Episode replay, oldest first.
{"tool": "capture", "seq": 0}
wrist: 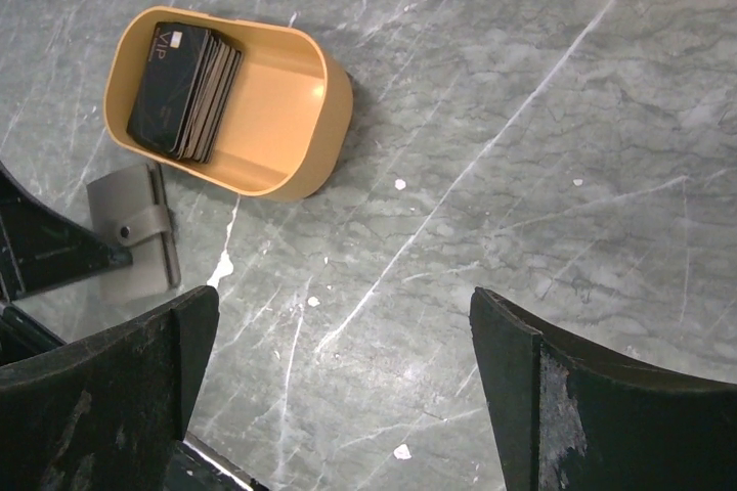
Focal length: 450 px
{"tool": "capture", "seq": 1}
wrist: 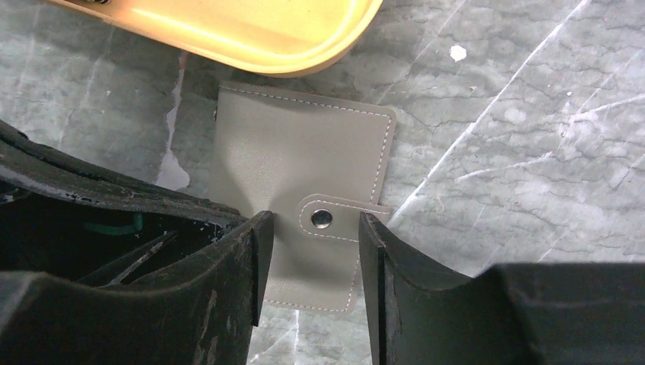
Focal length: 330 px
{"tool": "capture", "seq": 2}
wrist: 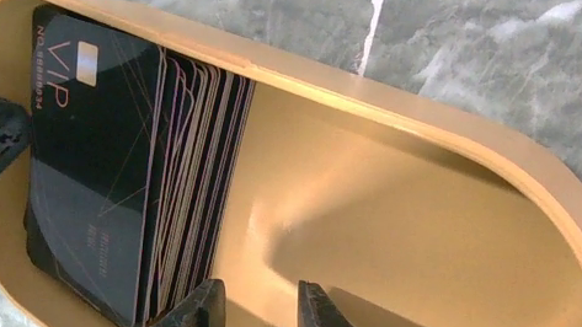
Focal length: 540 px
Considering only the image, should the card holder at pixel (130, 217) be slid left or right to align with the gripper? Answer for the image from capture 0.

right

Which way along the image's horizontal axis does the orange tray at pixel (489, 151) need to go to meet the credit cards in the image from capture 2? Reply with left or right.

left

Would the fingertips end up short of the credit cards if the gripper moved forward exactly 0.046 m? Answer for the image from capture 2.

No

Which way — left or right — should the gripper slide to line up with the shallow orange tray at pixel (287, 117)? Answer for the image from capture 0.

left

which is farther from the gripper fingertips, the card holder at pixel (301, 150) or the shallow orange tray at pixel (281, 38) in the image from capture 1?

shallow orange tray

